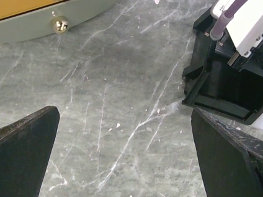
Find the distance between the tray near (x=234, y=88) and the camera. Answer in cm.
41.4cm.

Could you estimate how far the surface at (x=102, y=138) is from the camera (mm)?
356mm.

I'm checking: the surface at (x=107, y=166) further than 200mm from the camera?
Yes.

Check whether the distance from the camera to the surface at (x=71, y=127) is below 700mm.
Yes.

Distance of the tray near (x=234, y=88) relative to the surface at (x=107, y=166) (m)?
0.246m.

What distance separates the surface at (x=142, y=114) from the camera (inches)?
14.8in.

